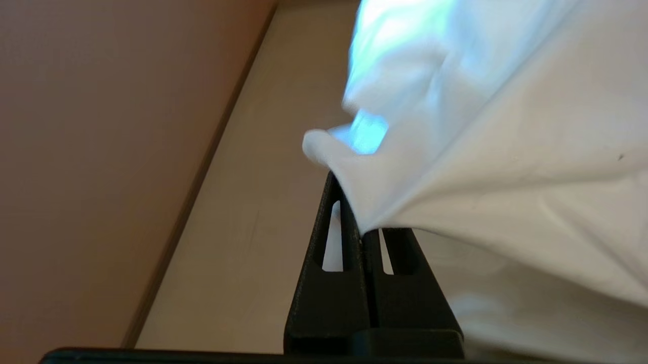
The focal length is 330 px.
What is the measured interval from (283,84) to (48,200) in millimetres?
1116

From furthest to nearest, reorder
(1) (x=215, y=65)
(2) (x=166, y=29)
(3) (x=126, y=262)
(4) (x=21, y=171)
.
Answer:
1. (1) (x=215, y=65)
2. (2) (x=166, y=29)
3. (3) (x=126, y=262)
4. (4) (x=21, y=171)

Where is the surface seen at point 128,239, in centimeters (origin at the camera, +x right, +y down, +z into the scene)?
(-55.3, 14.0, 89.3)

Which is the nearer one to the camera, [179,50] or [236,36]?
[179,50]

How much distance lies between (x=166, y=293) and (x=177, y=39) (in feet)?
2.851

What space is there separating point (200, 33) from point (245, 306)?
106.4cm

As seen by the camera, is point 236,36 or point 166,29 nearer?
point 166,29

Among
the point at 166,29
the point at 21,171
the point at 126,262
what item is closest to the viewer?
the point at 21,171

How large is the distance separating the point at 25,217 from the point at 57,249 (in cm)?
9.7

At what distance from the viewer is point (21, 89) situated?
0.643m

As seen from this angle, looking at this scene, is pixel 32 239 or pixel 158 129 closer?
pixel 32 239

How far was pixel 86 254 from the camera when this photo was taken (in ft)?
2.514

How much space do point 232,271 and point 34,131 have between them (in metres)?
0.594

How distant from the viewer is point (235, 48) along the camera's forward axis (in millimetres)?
1598

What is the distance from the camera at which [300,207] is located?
1121 mm

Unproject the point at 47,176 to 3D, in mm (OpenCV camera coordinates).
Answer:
(-601, -26, 685)

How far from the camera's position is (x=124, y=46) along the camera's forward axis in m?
0.905

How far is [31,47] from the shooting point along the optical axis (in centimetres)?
66.3

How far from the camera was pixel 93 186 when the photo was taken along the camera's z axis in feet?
2.602

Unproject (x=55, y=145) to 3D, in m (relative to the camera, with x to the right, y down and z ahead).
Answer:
(-0.600, -0.095, 0.705)

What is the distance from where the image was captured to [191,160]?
1.204m

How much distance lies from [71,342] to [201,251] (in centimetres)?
40.5

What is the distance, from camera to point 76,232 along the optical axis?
29.29 inches
